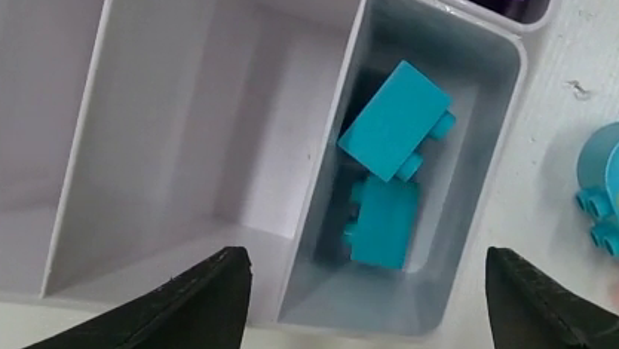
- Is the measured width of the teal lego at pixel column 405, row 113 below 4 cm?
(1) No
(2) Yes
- 2
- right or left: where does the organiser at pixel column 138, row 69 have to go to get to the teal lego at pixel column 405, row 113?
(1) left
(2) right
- 2
